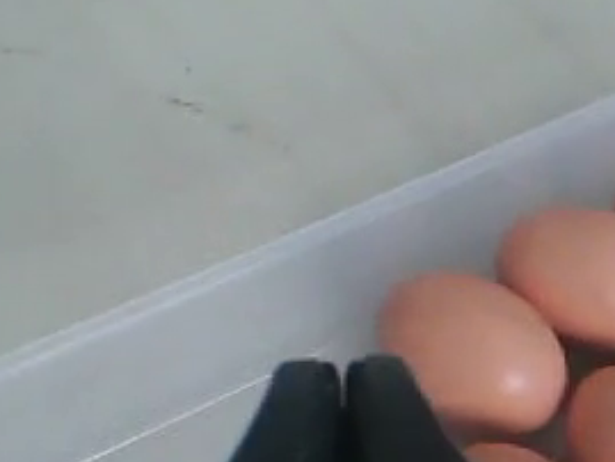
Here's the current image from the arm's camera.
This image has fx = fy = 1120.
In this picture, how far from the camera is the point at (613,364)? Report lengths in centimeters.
34.4 cm
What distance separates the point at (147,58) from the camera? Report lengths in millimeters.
453 mm
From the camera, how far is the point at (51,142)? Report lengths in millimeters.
428 mm
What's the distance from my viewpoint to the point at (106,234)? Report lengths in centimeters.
40.1 cm
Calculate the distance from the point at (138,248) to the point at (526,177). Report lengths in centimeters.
13.8 cm
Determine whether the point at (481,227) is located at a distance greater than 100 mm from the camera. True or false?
true
